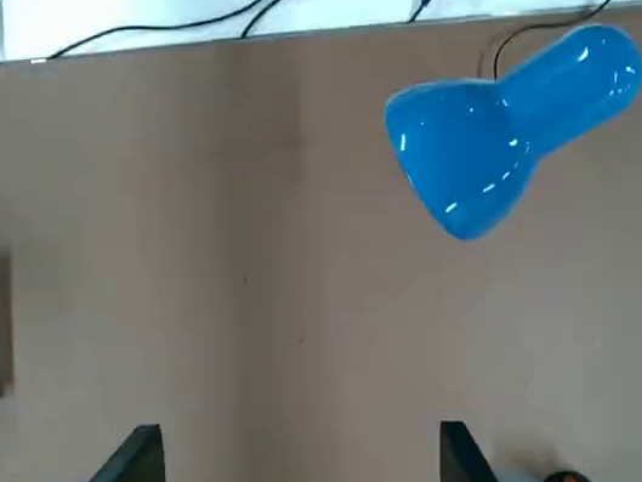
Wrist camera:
Camera-to-point at [620, 324] range? No need to be exact. -> That's 56 centimeters.
How far away does the point at [214, 52] sit from the point where this was shot? No need to be exact. -> It's roughly 60 centimeters from the lens.
What's the z-distance of the point at [89, 244] from the camera? No need to be exact. -> Roughly 58 centimeters from the viewpoint.
how far is the point at [89, 244] from the point at [479, 198] in real life
No need to be exact. -> Just about 49 centimeters.
Is the point at [357, 137] further away from the camera than the point at [479, 198]? (Y/N) -> Y
Estimate the distance that separates the point at [523, 245] and the point at [620, 324]. No need to be exact. -> Approximately 16 centimeters.
What's the camera depth reading for the point at [523, 245]? No need to be exact. -> 57 centimeters.
What's the z-distance of the point at [483, 61] from the camera? No need to be exact. -> Estimated at 58 centimeters.
